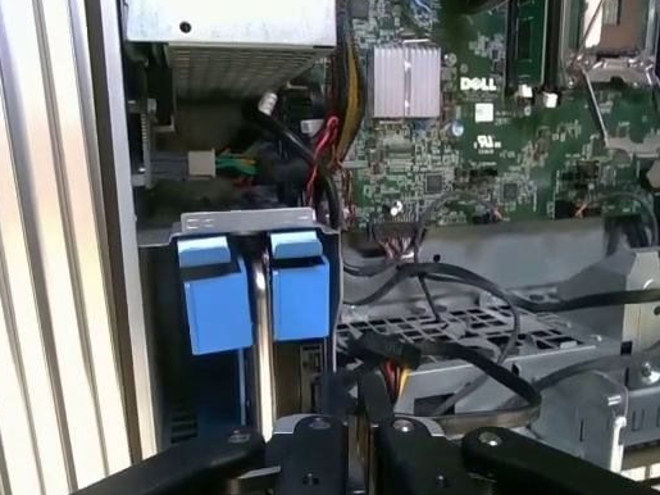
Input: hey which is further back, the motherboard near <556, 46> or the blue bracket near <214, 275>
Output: The motherboard.
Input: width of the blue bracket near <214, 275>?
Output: Roughly 2.1 cm.
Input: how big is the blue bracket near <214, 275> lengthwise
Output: Roughly 4.0 cm.
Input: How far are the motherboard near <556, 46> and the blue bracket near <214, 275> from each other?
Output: Roughly 29.2 cm.
